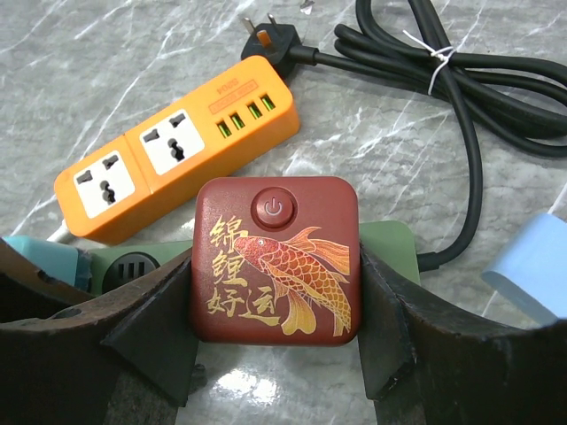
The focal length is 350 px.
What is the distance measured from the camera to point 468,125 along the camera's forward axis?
0.682 feet

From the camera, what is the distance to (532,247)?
174mm

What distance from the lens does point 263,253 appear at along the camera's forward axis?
0.385ft

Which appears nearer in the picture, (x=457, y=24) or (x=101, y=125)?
(x=457, y=24)

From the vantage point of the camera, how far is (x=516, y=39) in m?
0.232

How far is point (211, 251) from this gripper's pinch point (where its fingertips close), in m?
0.037

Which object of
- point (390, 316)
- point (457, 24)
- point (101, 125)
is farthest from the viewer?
point (101, 125)

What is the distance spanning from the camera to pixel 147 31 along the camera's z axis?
279 millimetres

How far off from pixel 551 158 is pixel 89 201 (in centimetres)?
28.2

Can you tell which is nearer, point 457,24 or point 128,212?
point 128,212

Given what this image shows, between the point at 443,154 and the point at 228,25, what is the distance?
18.7 centimetres

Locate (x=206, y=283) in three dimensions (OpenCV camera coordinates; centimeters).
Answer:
(-2.8, 2.4, 11.6)

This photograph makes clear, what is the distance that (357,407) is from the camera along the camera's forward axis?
191 millimetres

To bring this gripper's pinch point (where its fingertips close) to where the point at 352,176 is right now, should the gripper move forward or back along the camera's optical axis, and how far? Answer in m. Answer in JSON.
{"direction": "forward", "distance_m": 0.075}

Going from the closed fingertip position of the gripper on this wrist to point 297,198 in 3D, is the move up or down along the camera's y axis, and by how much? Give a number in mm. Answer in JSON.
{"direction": "up", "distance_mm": 23}

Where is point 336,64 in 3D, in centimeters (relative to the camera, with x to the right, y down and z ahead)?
(3.1, -9.7, 23.0)

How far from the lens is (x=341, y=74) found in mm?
244

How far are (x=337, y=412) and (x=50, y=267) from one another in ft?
0.562

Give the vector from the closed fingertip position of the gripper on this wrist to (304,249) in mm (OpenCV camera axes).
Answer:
(10, -5, -32)

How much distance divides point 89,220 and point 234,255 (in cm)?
13.6

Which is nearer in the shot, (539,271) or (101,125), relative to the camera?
(539,271)

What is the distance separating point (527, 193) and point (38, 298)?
0.844ft

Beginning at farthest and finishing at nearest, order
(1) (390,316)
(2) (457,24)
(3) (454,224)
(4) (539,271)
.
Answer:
1. (2) (457,24)
2. (3) (454,224)
3. (4) (539,271)
4. (1) (390,316)

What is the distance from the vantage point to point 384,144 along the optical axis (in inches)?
8.91

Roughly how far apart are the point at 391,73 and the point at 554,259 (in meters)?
0.142

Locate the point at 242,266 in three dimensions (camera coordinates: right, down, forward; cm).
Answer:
(-1.6, 1.9, 11.7)

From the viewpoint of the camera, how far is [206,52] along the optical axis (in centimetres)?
26.5
